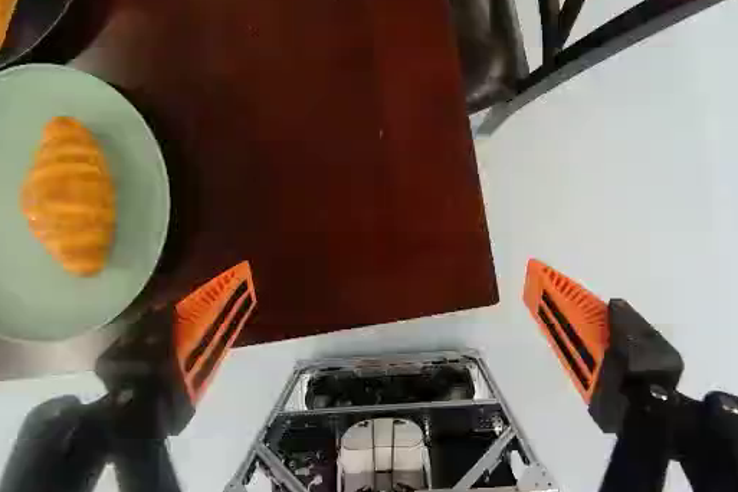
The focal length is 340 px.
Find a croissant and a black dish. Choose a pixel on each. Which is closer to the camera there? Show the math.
Croissant: pixel (68, 192), depth ≈ 28.0 cm
Black dish: pixel (39, 12), depth ≈ 31.4 cm
Depths: 28.0 < 31.4
Closer to the camera: croissant
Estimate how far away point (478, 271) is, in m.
0.317
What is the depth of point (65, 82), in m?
0.302
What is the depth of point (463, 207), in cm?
31.7
